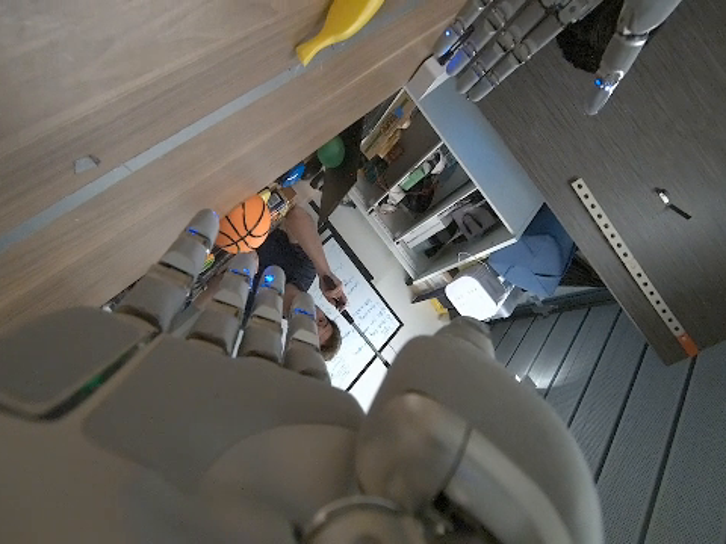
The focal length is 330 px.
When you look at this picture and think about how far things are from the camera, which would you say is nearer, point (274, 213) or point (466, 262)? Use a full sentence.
Point (274, 213) and point (466, 262) differ in depth, and the closer of them is point (274, 213).
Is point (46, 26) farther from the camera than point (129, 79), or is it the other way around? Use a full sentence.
In this photo, of point (46, 26) and point (129, 79), the more distant one is point (129, 79).
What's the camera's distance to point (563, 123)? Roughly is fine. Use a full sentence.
The picture puts point (563, 123) at a depth of 4 feet.
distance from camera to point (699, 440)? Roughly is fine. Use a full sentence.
The range from the camera to point (699, 440) is 4 feet.
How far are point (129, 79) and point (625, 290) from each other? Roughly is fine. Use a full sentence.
The direct distance between point (129, 79) and point (625, 290) works out to 5 feet.
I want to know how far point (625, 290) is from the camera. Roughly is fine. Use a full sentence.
Measured from the camera, point (625, 290) is 5 feet away.
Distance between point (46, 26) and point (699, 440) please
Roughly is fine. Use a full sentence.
The direct distance between point (46, 26) and point (699, 440) works out to 6 feet.
